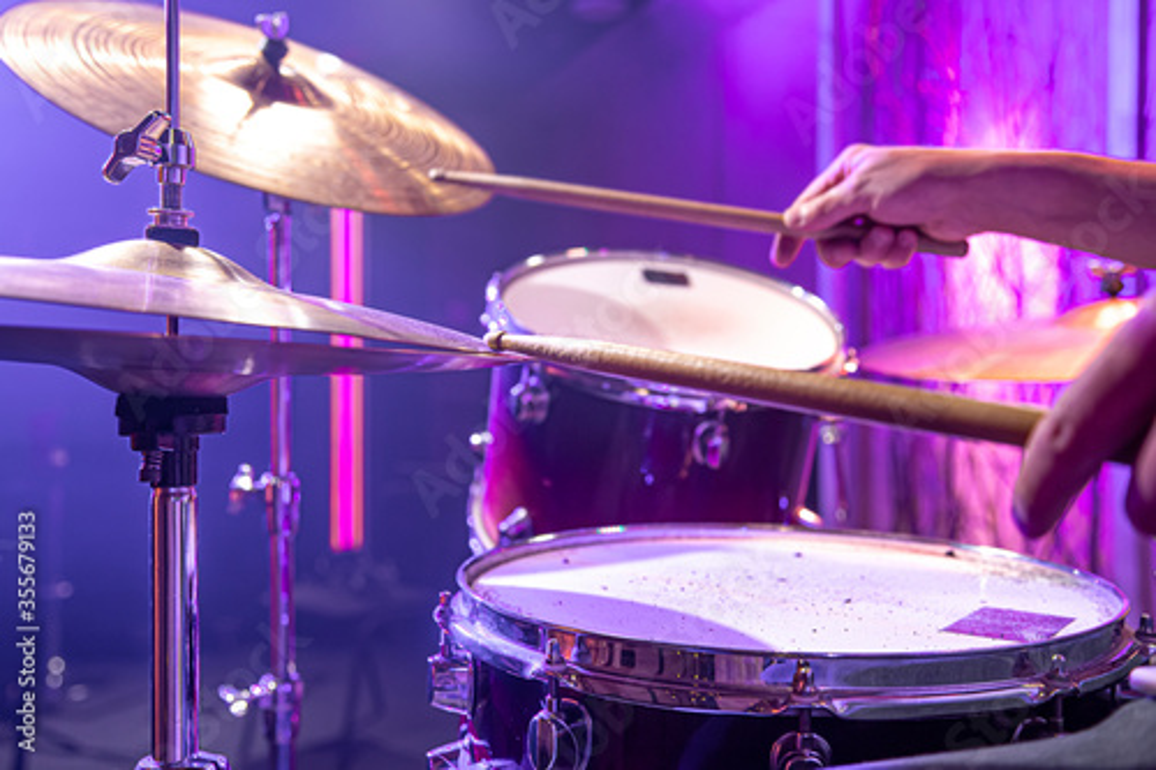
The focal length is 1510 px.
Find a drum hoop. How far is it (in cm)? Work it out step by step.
Pixel: (750, 669)
Opposite edges: (451, 627), (1138, 662)
Size in the image = √((1138 - 451)² + (662 - 627)²) = 688 px
Actual size ≈ 36.5 cm
Depth = focal length · actual size / size in the image = 1510 · 36.5 / 688 = 80.1 cm
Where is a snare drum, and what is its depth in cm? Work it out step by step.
Pixel: (764, 650)
Opposite edges: (438, 657), (1138, 643)
Size in the image = √((1138 - 438)² + (657 - 643)²) = 700 px
Actual size ≈ 39.5 cm
Depth = focal length · actual size / size in the image = 1510 · 39.5 / 700 = 85.2 cm
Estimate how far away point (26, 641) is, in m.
1.50
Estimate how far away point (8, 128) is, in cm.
151.8
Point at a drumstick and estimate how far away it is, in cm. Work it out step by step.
Pixel: (791, 387)
Opposite edges: (486, 336), (1134, 447)
Size in the image = √((1134 - 486)² + (447 - 336)²) = 657 px
Actual size ≈ 28.4 cm
Depth = focal length · actual size / size in the image = 1510 · 28.4 / 657 = 65.3 cm
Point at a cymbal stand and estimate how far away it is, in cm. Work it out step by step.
Pixel: (273, 493)
Opposite edges: (273, 15), (273, 764)
Size in the image = 764 - 15 = 749 px
Actual size ≈ 70.6 cm
Depth = focal length · actual size / size in the image = 1510 · 70.6 / 749 = 142.3 cm
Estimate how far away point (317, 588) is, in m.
1.92
